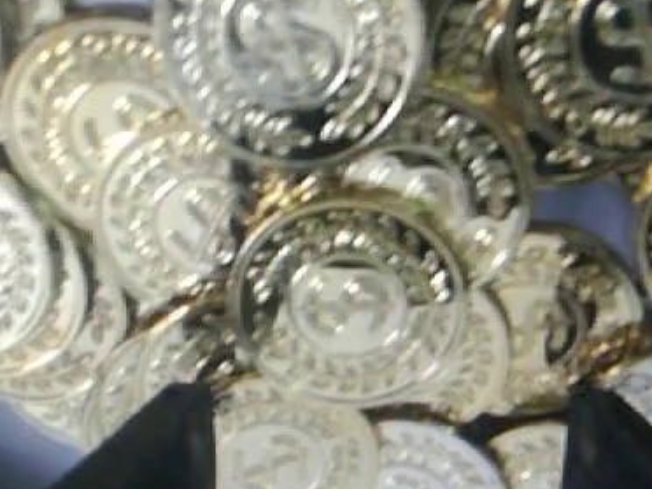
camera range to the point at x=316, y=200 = 120 millimeters
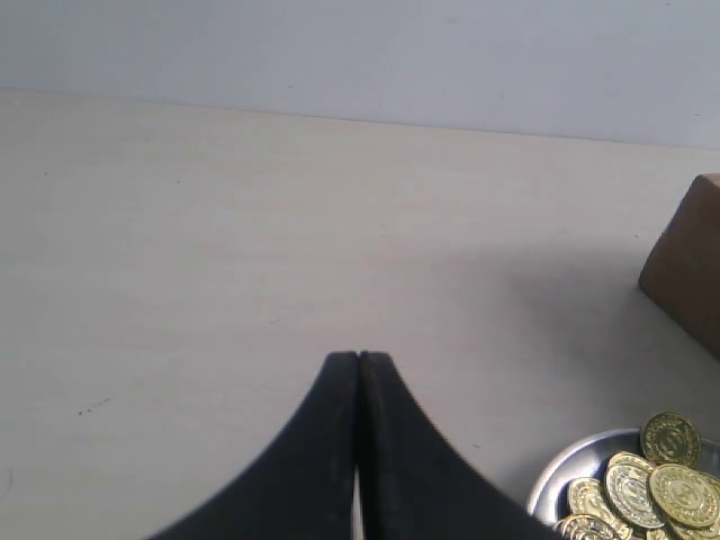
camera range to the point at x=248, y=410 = 319 millimeters
